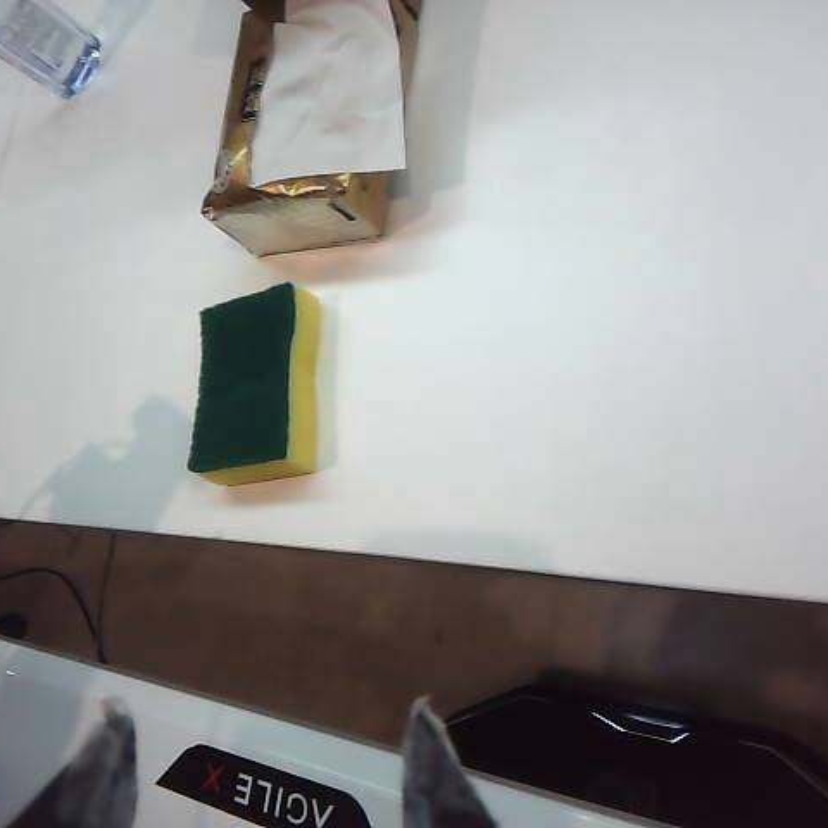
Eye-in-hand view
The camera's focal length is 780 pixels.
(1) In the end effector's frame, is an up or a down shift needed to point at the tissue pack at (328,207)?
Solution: down
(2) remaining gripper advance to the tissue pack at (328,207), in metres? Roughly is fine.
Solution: 0.35
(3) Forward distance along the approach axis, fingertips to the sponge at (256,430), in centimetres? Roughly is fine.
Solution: 29
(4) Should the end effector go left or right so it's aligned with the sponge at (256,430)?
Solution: left
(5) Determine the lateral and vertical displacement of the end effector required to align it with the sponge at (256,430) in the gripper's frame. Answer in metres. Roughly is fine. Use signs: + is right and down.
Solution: -0.05, 0.15
